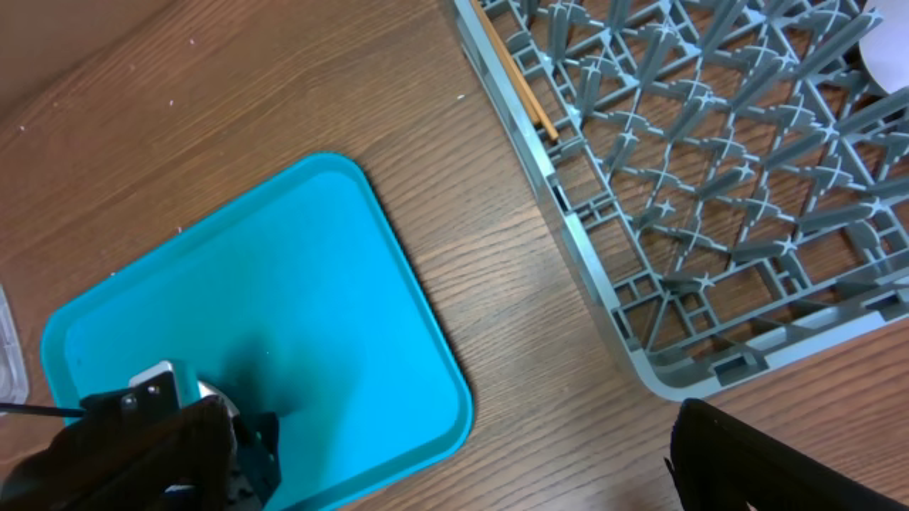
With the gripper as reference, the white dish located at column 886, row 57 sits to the right.
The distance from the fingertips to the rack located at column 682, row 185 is 342 mm.
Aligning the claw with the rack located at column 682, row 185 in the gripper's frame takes 184 mm to the right and 31 mm down.
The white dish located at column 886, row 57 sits 305 mm from the camera.
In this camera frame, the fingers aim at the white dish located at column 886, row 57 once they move up.
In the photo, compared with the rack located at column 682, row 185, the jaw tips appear lower.
